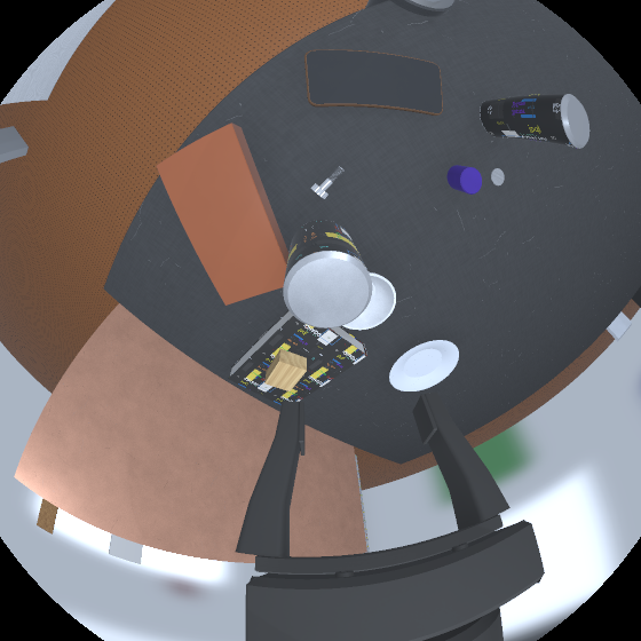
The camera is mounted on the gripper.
the book left or right of hand: left
the block near (285,370) left or right of hand: left
the can near (325,276) left or right of hand: left
